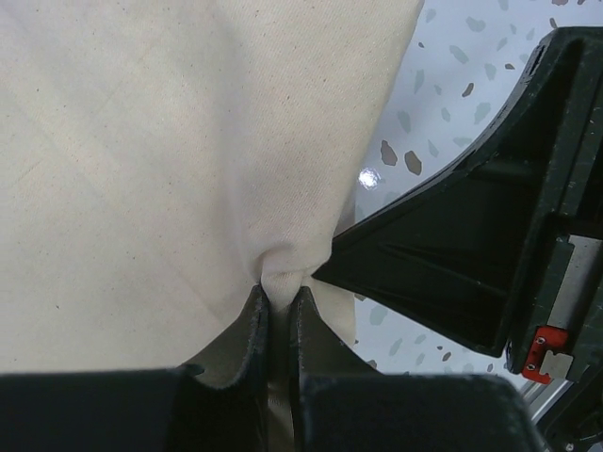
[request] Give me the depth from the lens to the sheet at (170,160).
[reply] 193mm
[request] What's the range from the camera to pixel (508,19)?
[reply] 291mm
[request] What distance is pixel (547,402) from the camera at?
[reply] 373mm
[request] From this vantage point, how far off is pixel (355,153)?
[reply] 128mm
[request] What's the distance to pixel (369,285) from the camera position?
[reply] 151mm
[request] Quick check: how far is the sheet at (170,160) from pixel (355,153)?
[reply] 111mm
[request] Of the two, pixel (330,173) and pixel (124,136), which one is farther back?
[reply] Pixel (124,136)
